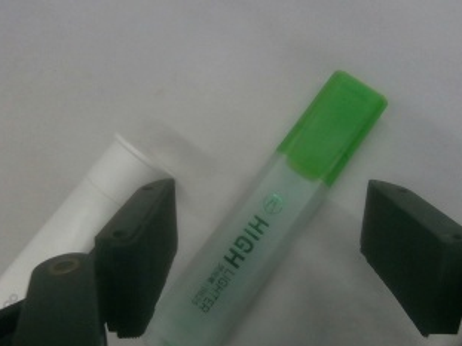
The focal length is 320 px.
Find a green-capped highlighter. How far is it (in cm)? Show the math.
Pixel: (275, 223)
Opposite edges: (238, 202), (292, 241)
Apparent size = √((292 - 238)² + (241 - 202)²) = 67 px
True size ≈ 2.4 cm
Depth = focal length · true size / apparent size = 320 · 2.4 / 67 = 11.5 cm
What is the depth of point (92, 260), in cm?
6.4
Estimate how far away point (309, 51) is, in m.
0.137
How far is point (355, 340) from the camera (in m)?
0.116
